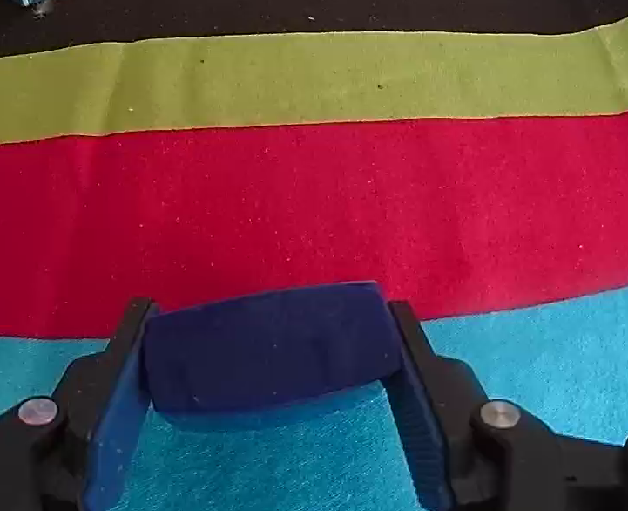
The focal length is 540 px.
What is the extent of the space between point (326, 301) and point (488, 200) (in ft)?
0.257

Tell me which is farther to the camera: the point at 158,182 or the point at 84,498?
the point at 158,182

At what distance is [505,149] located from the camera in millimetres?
168

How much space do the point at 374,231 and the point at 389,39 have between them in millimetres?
79

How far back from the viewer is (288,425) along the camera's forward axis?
0.128 metres

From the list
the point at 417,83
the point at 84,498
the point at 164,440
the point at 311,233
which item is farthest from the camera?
the point at 417,83

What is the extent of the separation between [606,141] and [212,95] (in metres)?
0.142

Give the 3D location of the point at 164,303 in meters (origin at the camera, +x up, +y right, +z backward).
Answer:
(-0.014, -0.040, -0.140)

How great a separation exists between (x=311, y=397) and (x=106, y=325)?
6.6 centimetres

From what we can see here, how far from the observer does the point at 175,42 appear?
17.7cm

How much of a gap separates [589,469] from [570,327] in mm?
78

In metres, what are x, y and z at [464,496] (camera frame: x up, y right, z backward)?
(-0.037, 0.023, -0.073)

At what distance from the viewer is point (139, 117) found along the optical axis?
16.3 centimetres

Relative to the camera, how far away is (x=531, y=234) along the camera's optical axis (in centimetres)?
15.6

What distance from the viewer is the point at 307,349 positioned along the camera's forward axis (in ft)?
0.337

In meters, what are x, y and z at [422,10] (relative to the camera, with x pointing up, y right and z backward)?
(0.094, 0.044, -0.192)

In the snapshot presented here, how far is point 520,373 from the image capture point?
139 mm

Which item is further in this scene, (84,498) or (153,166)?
(153,166)

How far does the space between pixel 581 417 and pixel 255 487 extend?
0.295 ft

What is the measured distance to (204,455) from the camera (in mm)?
125

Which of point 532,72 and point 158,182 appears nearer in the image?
point 158,182

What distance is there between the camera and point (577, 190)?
0.164 meters

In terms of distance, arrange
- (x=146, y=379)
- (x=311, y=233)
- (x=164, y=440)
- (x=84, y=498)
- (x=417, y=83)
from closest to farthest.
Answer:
(x=84, y=498)
(x=146, y=379)
(x=164, y=440)
(x=311, y=233)
(x=417, y=83)
